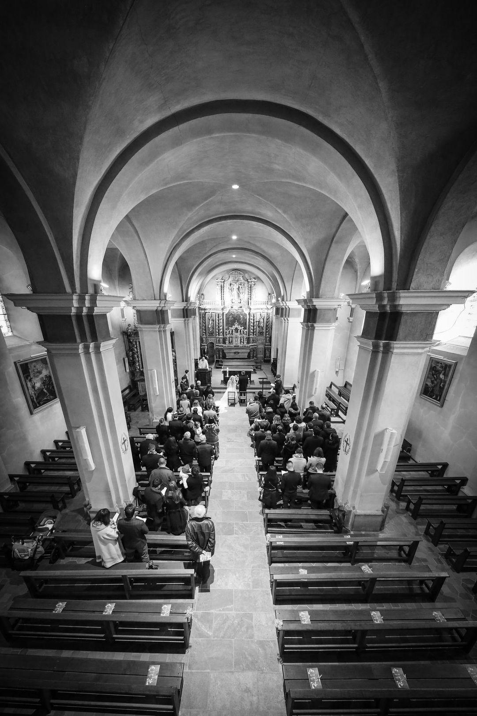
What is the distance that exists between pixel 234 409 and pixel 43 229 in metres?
8.52

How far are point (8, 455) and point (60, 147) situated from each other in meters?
6.82

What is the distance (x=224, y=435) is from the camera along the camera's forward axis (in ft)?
27.9

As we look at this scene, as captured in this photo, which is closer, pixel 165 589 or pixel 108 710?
pixel 108 710

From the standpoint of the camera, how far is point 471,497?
17.2 feet

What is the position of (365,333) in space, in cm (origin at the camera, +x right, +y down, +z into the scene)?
(220, -42, 447)

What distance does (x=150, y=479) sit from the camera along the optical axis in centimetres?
459

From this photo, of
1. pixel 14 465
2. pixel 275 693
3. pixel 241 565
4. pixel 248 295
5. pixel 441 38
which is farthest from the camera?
pixel 248 295

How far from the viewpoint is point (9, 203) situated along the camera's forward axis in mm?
3348

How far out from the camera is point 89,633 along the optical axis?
11.2 feet

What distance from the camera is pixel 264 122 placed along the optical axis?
3.99m

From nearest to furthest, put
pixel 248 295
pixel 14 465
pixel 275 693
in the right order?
pixel 275 693 → pixel 14 465 → pixel 248 295

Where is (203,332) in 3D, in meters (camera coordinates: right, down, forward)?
(-2.96, -2.14, 21.72)

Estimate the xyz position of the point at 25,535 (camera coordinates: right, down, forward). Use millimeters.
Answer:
(-3778, 3150, 4574)

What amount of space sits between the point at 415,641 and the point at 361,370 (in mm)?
3698

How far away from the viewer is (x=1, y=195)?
10.8 ft

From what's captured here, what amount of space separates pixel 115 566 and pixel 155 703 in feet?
5.04

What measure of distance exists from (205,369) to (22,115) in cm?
1171

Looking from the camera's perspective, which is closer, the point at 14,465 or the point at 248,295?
the point at 14,465

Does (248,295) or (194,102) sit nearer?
(194,102)

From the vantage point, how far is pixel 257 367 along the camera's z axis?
64.1 feet

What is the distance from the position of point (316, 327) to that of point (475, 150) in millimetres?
5667

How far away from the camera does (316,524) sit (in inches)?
200
